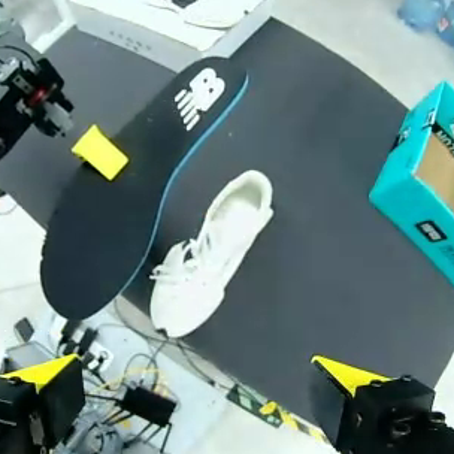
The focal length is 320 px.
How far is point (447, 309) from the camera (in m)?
0.526
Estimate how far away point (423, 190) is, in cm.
40.2
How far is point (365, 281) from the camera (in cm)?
53.5
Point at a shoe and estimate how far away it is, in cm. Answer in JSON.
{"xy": [193, 275], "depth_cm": 45.2}
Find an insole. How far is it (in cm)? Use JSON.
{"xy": [100, 233], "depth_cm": 24.1}
